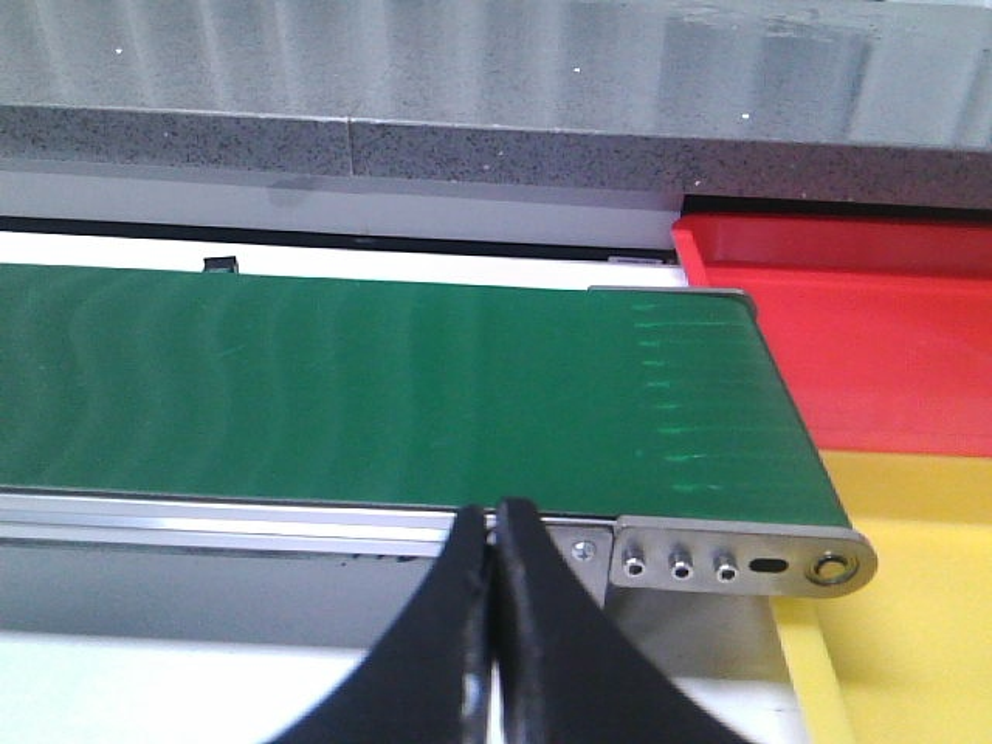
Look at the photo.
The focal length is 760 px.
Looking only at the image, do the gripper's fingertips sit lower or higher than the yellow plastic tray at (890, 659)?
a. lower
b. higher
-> b. higher
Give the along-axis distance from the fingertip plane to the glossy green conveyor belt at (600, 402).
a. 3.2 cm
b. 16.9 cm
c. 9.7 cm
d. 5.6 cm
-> b. 16.9 cm
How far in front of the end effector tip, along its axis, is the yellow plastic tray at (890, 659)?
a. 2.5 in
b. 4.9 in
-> b. 4.9 in
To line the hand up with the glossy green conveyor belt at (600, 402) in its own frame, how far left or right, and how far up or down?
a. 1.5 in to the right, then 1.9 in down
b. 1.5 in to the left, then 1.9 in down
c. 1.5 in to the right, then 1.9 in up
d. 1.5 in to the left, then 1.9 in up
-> a. 1.5 in to the right, then 1.9 in down
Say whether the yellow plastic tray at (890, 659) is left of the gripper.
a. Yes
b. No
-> b. No
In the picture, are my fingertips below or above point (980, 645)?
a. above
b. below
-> a. above
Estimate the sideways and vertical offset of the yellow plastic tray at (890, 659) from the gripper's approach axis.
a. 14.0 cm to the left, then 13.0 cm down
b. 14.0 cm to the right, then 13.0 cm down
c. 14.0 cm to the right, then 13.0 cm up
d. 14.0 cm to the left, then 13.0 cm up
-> b. 14.0 cm to the right, then 13.0 cm down
